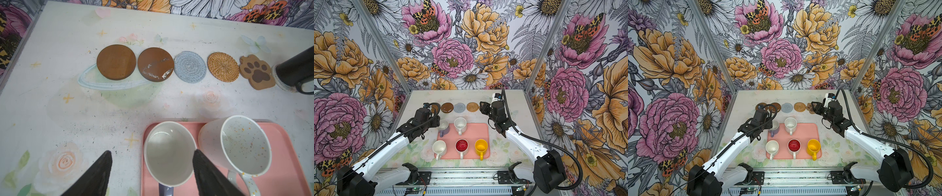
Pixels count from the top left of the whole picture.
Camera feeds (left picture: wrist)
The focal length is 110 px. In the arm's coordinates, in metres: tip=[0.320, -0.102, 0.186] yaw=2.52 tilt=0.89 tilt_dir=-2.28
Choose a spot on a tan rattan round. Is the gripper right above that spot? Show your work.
Tan rattan round: at (223, 67)
Going straight down, the gripper lands at: (146, 153)
Gap right in the picture ≈ 0.250 m
Gap up in the picture ≈ 0.228 m
Picture right, in the arm's axes = (cos(yaw), sin(yaw)) = (cos(2.52), sin(2.52)) = (-0.813, 0.582)
Picture up, in the arm's axes = (-sin(yaw), cos(yaw)) = (-0.582, -0.813)
Move = gap right · picture right + gap up · picture up = 0.250 · (-0.813, 0.582) + 0.228 · (-0.582, -0.813) = (-0.336, -0.040) m
Target = tip + move = (0.320, -0.102) + (-0.336, -0.040) = (-0.016, -0.142) m
Length of the move = √((-0.336)² + (-0.040)²) = 0.338 m
Lined up (within 0.02 m)? 0.338 ≥ 0.02, so no
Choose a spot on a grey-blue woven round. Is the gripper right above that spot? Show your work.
Grey-blue woven round: at (189, 67)
Going straight down, the gripper lands at: (146, 153)
Gap right in the picture ≈ 0.135 m
Gap up in the picture ≈ 0.218 m
Picture right, in the arm's axes = (cos(yaw), sin(yaw)) = (cos(2.52), sin(2.52)) = (-0.813, 0.582)
Picture up, in the arm's axes = (-sin(yaw), cos(yaw)) = (-0.582, -0.813)
Move = gap right · picture right + gap up · picture up = 0.135 · (-0.813, 0.582) + 0.218 · (-0.582, -0.813) = (-0.237, -0.099) m
Target = tip + move = (0.320, -0.102) + (-0.237, -0.099) = (0.083, -0.201) m
Length of the move = √((-0.237)² + (-0.099)²) = 0.257 m
Lined up (within 0.02 m)? 0.257 ≥ 0.02, so no
